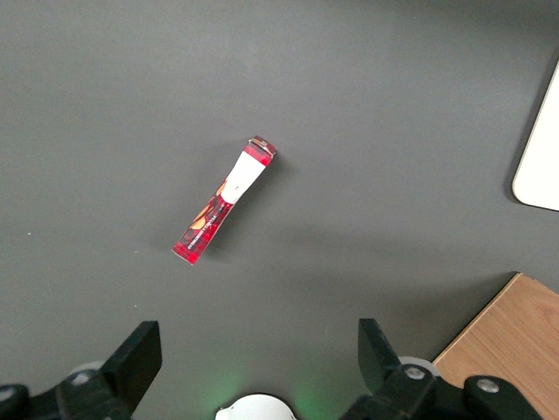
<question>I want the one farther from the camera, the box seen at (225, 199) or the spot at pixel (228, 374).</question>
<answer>The spot at pixel (228, 374), by depth.</answer>
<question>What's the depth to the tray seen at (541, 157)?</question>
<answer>55.7 cm, roughly.</answer>
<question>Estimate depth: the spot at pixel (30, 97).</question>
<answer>The depth is 56.5 cm.</answer>
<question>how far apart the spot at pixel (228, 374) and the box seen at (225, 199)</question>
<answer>That's roughly 40.3 cm.</answer>
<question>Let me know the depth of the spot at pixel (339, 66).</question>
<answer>That's 53.8 cm.</answer>
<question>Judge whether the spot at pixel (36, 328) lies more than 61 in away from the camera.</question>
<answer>no</answer>
